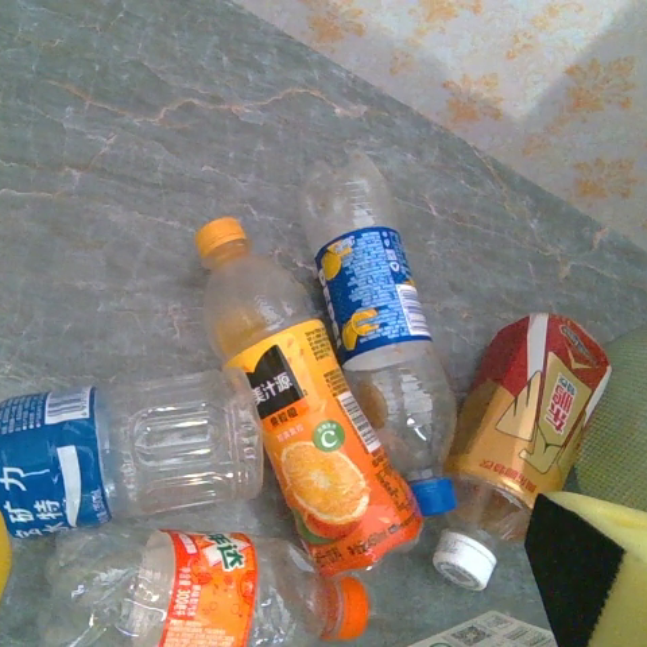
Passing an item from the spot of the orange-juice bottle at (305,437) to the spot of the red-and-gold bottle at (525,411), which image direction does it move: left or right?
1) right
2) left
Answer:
1
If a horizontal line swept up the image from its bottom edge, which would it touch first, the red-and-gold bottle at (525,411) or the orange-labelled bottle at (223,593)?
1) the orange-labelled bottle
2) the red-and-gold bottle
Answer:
1
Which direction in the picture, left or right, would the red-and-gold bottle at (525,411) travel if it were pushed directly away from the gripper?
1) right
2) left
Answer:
1
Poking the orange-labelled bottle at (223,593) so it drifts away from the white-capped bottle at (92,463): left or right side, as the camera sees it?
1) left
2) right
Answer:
1
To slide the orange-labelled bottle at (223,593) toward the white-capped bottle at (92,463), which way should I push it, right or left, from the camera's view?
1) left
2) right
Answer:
1
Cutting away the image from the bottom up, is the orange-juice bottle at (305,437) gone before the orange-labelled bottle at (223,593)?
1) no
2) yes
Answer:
1
